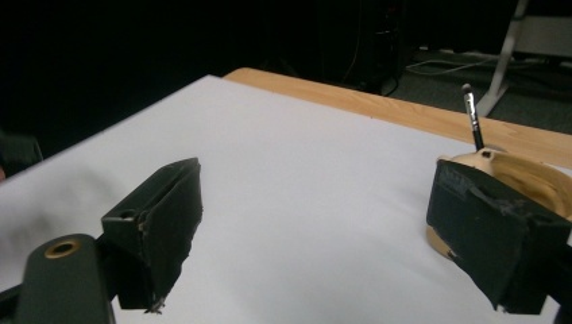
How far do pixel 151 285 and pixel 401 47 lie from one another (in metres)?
1.840

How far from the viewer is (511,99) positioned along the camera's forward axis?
4.883 ft

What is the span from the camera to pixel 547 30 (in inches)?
48.90

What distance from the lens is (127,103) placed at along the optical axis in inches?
43.13

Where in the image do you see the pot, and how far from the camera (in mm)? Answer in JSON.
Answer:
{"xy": [522, 178], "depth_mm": 229}

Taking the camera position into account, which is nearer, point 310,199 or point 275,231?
point 275,231

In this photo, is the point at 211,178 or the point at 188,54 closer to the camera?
the point at 211,178

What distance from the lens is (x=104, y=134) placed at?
523mm

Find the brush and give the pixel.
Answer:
[472,115]

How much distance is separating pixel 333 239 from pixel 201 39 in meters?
1.220

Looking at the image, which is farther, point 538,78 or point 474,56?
point 474,56

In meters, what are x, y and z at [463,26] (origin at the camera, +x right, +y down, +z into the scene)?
(1.116, -0.849, 1.825)

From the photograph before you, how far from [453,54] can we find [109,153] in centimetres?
215.8

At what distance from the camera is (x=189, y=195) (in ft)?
0.274

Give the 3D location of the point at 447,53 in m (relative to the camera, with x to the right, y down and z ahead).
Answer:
(1.101, -0.738, 1.984)

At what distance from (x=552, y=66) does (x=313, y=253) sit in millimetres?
2089

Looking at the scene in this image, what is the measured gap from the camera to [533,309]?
0.065 m

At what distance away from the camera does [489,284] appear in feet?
0.227

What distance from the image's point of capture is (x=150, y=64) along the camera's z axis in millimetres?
1119
